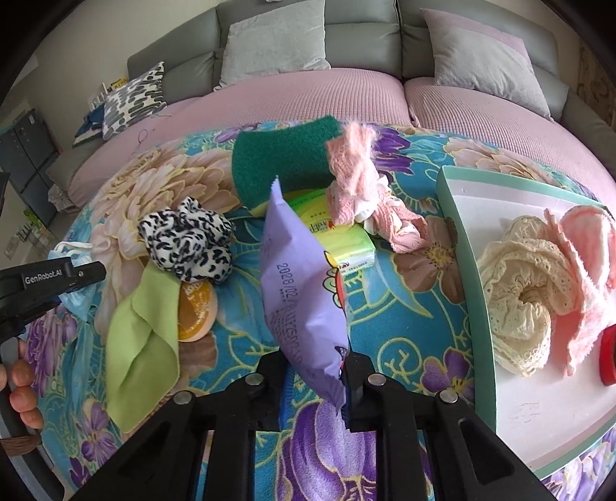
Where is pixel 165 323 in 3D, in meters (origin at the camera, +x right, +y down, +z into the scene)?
(-0.087, 0.030, 0.119)

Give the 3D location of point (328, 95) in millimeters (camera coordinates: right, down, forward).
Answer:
(30, -333, 355)

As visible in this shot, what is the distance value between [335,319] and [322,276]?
0.016m

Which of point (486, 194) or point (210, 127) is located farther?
point (210, 127)

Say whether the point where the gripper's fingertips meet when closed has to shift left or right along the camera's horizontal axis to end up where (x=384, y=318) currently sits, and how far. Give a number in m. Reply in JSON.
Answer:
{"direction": "right", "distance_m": 0.041}

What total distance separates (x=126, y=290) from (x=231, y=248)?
0.123 metres

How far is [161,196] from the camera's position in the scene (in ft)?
0.786

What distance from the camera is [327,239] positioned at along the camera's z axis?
140 mm

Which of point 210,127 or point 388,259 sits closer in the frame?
point 388,259

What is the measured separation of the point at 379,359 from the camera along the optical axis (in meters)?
0.121

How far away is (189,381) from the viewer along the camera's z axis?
4.98 inches

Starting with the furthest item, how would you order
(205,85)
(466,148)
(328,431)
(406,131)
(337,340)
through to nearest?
1. (205,85)
2. (406,131)
3. (466,148)
4. (328,431)
5. (337,340)

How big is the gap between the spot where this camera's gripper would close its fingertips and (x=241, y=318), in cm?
4.9

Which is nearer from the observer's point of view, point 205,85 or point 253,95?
point 253,95

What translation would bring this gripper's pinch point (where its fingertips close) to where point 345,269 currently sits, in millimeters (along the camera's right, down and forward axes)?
(19, -38, 14)

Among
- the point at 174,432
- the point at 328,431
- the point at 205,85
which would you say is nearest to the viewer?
the point at 174,432

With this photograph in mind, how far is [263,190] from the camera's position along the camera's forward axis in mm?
167

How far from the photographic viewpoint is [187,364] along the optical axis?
0.133 metres

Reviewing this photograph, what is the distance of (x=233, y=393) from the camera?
2.77 inches

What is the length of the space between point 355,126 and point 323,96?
1.187 feet

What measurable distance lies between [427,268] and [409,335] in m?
0.049

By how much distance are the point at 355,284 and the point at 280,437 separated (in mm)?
103

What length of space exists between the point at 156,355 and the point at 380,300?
0.158 meters

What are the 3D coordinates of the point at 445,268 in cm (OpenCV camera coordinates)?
(9.0, -0.2, 14.3)

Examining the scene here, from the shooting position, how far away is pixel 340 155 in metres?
0.101

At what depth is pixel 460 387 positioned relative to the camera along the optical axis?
4.04 inches

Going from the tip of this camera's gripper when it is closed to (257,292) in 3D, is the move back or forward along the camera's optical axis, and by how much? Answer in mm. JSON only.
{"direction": "forward", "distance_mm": 23}
